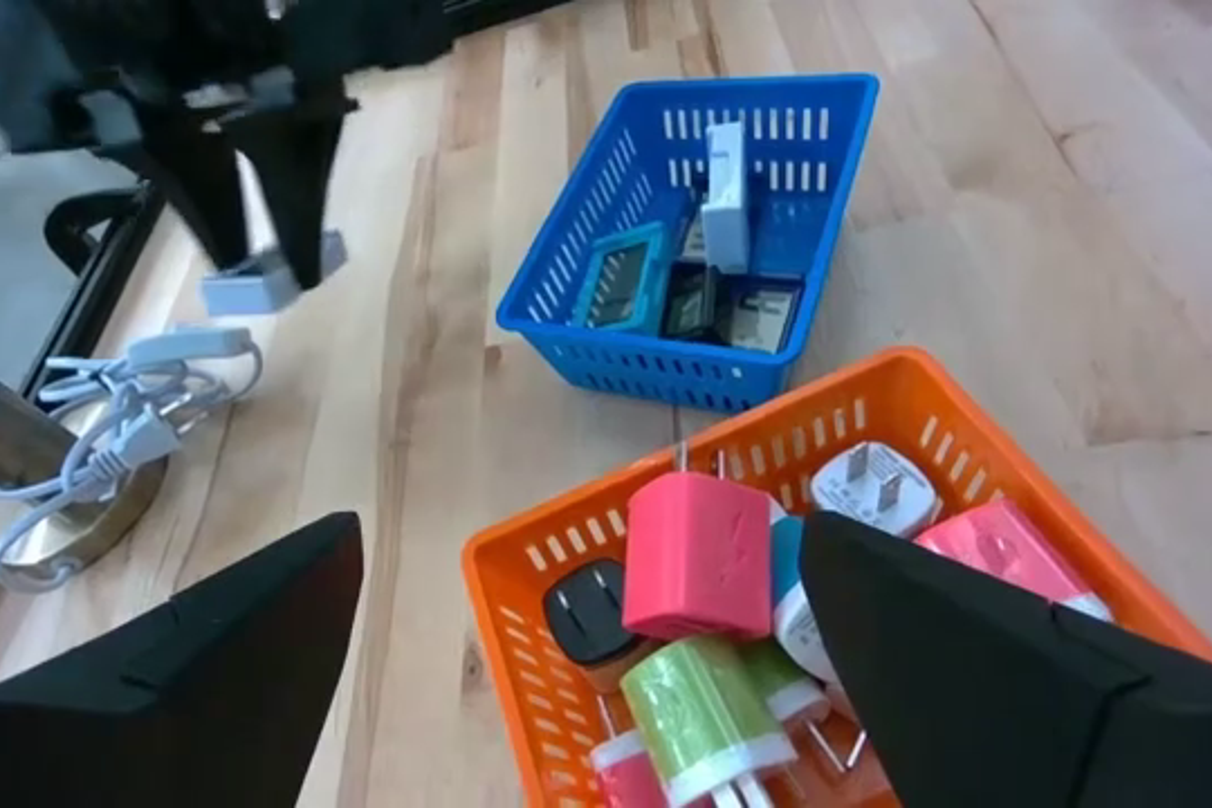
How about the pink plug block near (696, 562), does it exceed 20 millimetres across?
yes
What is the distance between the pink plug block near (696, 562) and the orange tray near (889, 400), measured point to point? No need to be exact. Reply in plain English.
Measured in 3D, the distance from the pink plug block near (696, 562) to the orange tray near (889, 400) is 88 millimetres.
Which would the camera see as farther away: the pink plug block near (696, 562) or the orange tray? Reply in plain English.
From the camera's viewpoint, the farther of the pink plug block near (696, 562) and the orange tray is the orange tray.
